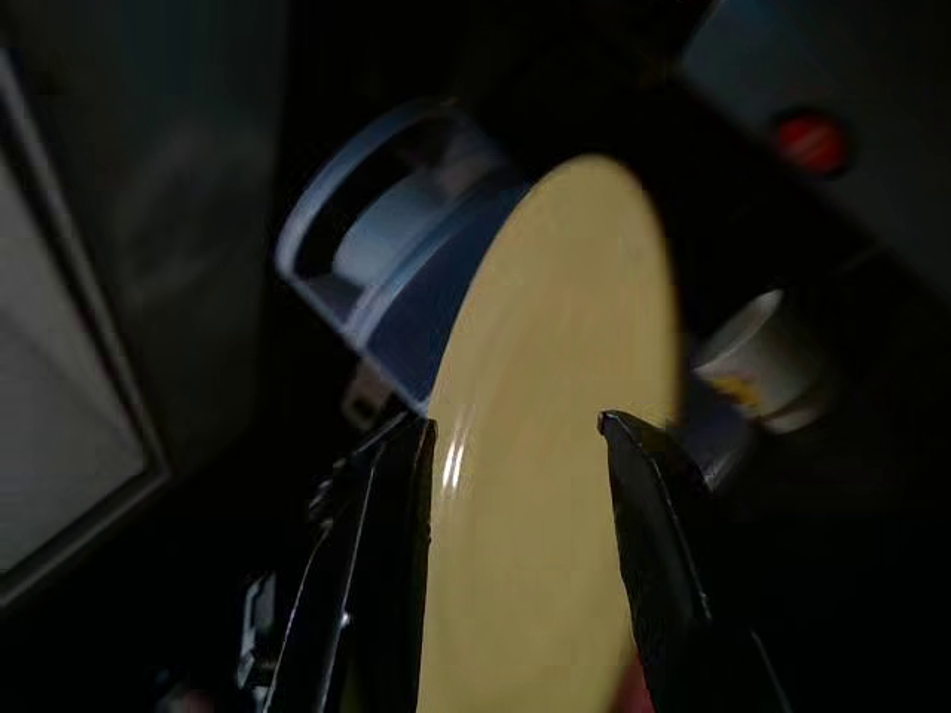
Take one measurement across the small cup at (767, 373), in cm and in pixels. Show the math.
Actual size ≈ 7.1 cm
Edges: (735, 404), (809, 336)
Size in the image = √((809 − 735)² + (404 − 336)²) = 100 px
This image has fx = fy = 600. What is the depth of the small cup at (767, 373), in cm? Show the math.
Depth = focal length × actual size / size in the image = 600 × 7.1 / 100 = 42.6 cm
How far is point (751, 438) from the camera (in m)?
0.472
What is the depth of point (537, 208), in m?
0.239
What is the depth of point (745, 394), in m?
0.444
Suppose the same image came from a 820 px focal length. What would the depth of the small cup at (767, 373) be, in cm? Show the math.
Depth = focal length × actual size / size in the image = 820 × 7.1 / 100 = 58.2 cm
